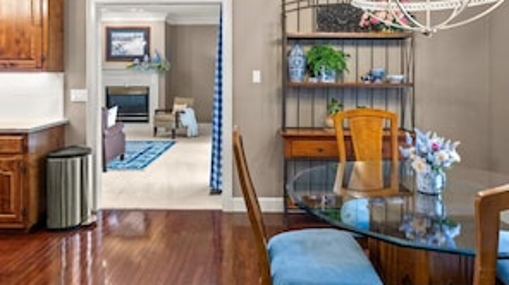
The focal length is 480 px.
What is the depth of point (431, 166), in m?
2.275
